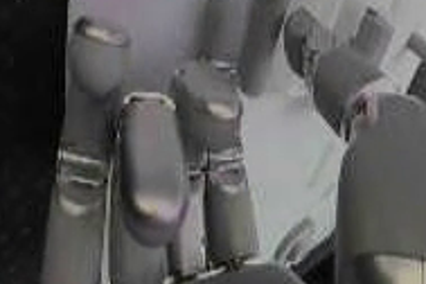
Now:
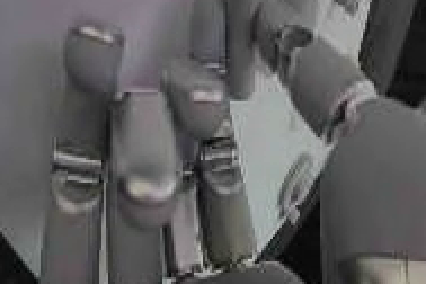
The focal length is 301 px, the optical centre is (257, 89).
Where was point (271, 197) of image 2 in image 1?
[270, 244]
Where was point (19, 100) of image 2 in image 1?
[137, 10]
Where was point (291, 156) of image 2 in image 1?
[300, 214]
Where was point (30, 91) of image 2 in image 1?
[149, 9]
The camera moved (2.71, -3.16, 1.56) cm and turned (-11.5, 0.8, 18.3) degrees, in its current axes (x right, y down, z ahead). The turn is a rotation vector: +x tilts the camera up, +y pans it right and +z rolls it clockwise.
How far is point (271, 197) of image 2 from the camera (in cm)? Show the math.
In image 1: (270, 244)
Lens distortion: too large to triangulate
Depth ~ 31.3 cm
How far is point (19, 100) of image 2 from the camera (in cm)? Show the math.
In image 1: (137, 10)
Lens distortion: too large to triangulate
Depth ~ 8.5 cm
